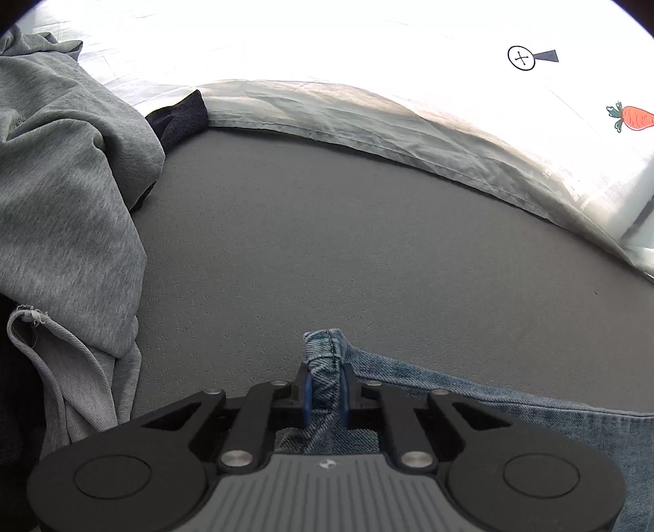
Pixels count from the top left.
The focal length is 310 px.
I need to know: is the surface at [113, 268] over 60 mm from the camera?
Yes.
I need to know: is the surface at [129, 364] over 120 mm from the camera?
Yes.
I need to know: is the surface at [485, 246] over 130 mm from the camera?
Yes.
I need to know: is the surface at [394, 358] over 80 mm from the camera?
Yes.
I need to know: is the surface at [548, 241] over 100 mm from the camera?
Yes.
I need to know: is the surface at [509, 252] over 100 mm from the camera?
Yes.
